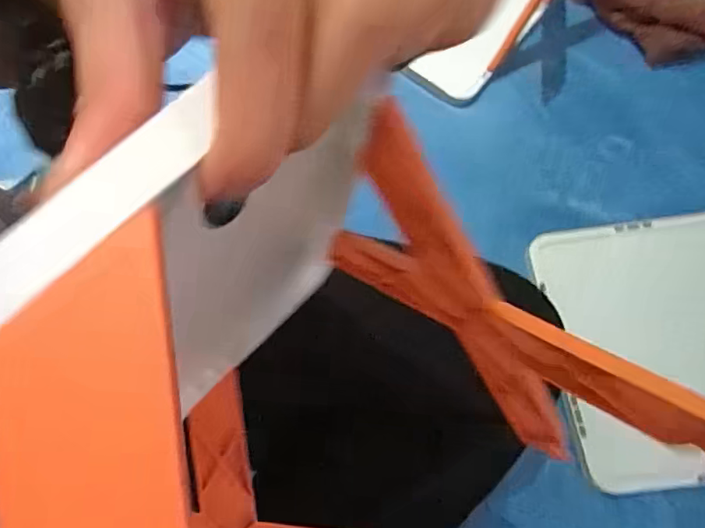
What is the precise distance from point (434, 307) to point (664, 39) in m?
0.499

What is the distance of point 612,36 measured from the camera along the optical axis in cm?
61.2

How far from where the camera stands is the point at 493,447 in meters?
0.355

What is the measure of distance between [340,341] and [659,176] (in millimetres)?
388

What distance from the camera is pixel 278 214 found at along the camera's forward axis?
289 mm

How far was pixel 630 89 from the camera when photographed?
59.1 cm

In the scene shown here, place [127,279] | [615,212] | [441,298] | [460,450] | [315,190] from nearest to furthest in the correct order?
[127,279] → [441,298] → [315,190] → [460,450] → [615,212]

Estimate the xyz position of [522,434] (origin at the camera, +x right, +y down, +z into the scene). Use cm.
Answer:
(8.6, 8.8, 27.6)

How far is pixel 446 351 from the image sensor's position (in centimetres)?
36.7

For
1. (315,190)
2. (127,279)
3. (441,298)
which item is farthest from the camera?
(315,190)

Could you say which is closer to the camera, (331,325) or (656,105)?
(331,325)

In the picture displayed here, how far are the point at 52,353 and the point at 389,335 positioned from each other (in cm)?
29.8

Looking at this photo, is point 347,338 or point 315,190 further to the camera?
point 347,338

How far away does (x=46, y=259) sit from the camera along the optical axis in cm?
9.2

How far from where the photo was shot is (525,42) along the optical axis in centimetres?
61.5

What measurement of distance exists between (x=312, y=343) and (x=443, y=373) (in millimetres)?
92

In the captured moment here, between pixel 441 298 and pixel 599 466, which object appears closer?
pixel 441 298

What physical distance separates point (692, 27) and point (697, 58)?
0.030 m

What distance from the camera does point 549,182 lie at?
56.3 cm

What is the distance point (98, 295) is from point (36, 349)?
0.014 metres

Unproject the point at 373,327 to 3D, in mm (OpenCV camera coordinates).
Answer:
(14, 45, 372)

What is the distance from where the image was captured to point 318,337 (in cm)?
37.3

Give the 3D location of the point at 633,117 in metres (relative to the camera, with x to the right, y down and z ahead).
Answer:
(0.278, -0.143, 0.583)
